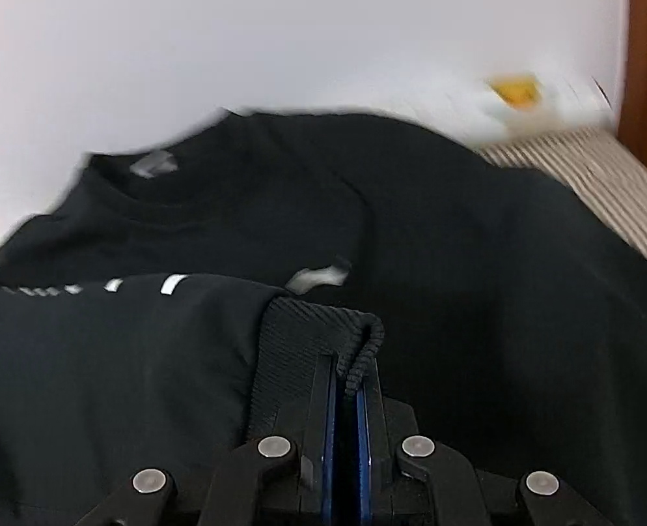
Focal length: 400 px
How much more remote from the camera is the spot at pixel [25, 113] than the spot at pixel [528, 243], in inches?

That's about 3.3in.

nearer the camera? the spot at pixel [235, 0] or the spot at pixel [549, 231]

Should be the spot at pixel [549, 231].

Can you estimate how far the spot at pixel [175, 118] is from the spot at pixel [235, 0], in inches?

I'd say 5.1in.

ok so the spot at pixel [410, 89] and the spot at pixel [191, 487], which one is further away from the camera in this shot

The spot at pixel [410, 89] sits farther back.

